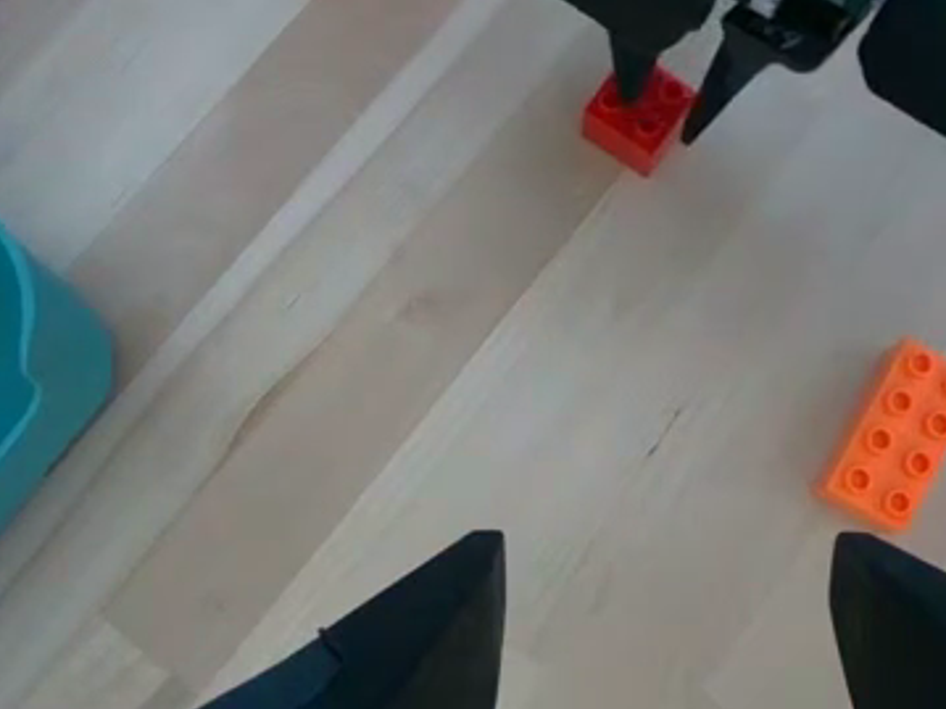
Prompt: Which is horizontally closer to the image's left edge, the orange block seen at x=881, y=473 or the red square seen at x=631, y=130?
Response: the red square

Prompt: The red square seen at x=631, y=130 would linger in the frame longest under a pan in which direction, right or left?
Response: right

